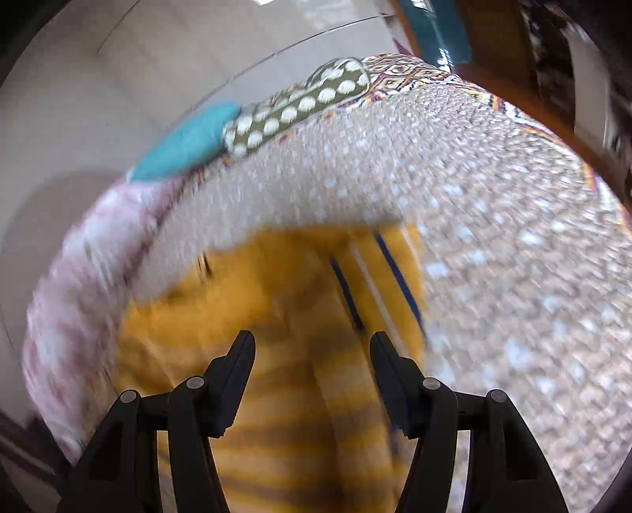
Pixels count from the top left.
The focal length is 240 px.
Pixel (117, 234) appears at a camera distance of 19.9 in.
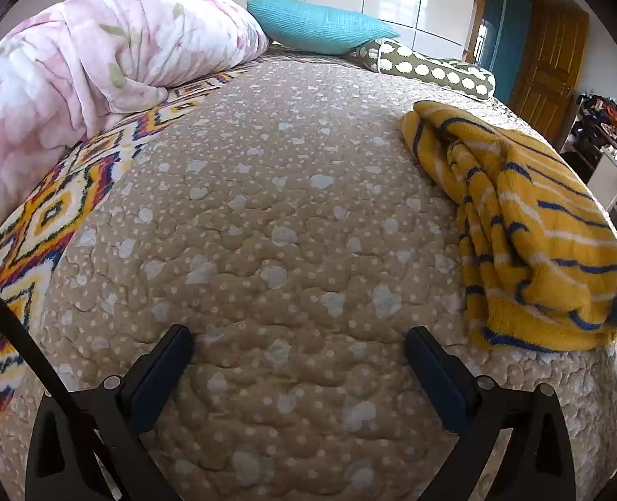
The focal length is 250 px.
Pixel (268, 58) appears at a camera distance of 23.9 in.
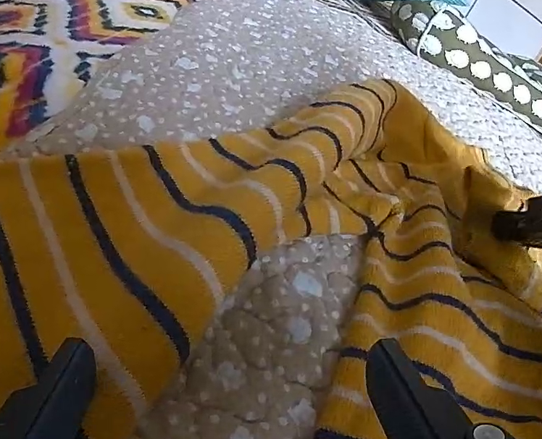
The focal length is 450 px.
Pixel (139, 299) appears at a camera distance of 5.3 in.
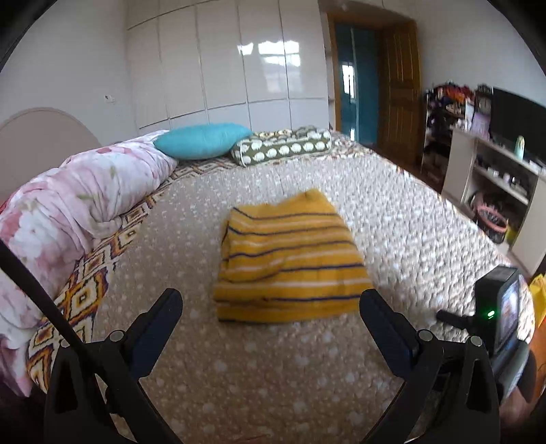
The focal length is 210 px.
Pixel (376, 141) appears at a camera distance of 117.6 in.
